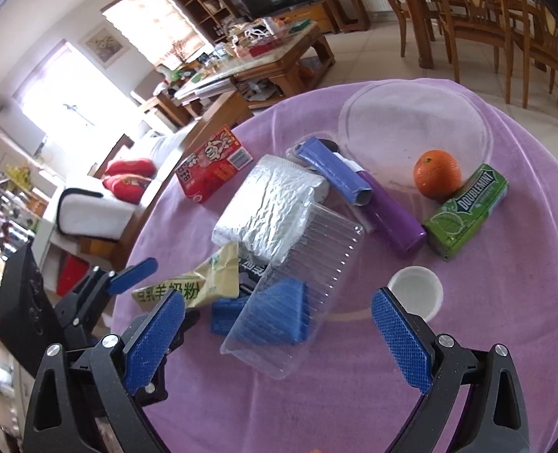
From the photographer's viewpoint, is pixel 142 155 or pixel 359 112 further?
pixel 142 155

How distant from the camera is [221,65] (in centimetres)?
169.9

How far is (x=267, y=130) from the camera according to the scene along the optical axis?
0.976ft

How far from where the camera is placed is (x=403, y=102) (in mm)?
210

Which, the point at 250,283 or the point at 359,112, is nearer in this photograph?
the point at 250,283

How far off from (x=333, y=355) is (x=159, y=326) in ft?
0.398

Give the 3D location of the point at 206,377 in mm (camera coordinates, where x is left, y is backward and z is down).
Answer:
(68, -180, 143)

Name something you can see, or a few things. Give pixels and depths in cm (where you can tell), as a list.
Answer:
- clear tray (304, 278)
- white cup (415, 290): 13.0 cm
- orange (437, 172): 13.9 cm

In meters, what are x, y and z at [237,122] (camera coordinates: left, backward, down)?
(0.172, -0.912, -0.441)

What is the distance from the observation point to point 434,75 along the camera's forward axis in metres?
1.160

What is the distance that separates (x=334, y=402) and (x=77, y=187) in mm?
1004

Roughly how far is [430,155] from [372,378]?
16.8 centimetres

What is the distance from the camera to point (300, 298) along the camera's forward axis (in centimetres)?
15.7

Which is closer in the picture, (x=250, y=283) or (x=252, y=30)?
(x=250, y=283)

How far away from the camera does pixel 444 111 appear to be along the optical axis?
17.9 cm

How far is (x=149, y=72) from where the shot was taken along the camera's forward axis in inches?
98.04

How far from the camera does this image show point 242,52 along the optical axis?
1.534m

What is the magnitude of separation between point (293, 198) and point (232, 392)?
0.176 metres
